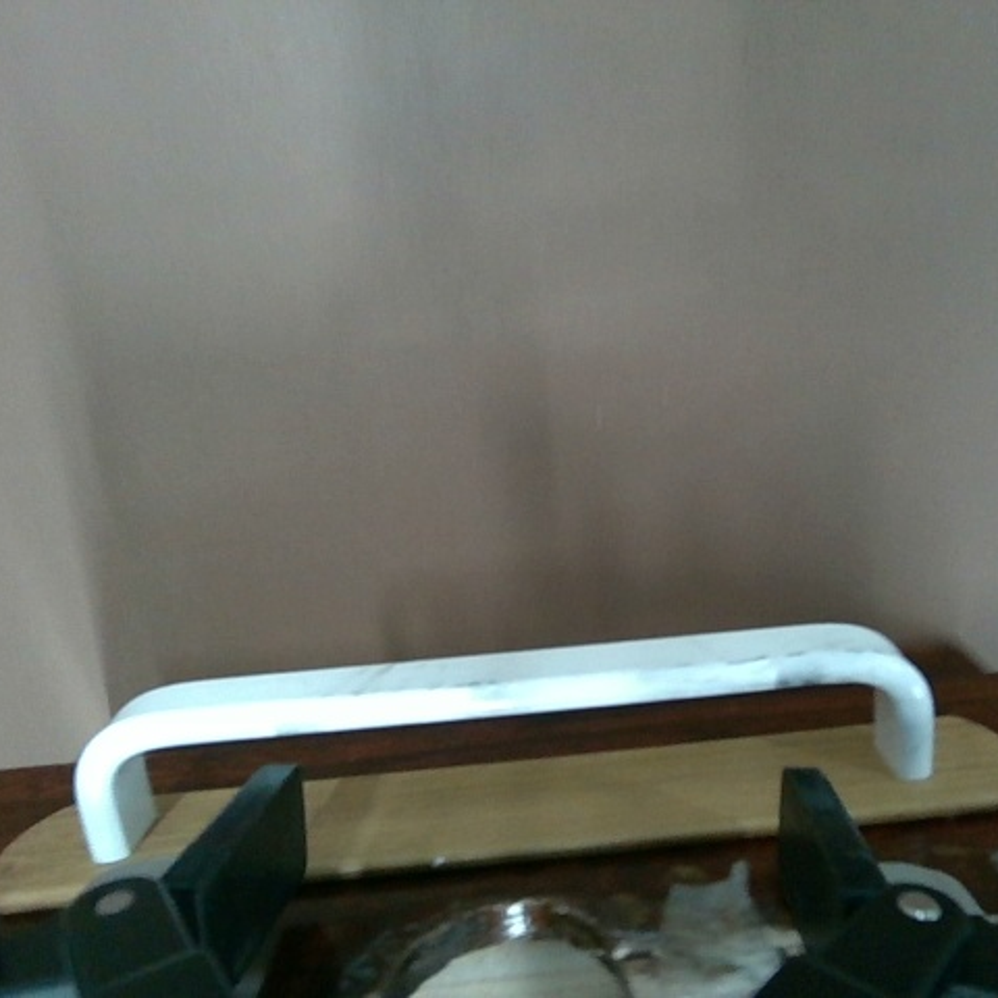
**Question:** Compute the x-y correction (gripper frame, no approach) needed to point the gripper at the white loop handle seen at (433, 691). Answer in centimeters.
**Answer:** Left 2 cm; up 2 cm

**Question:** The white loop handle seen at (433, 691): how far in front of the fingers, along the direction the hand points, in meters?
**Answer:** 0.01 m

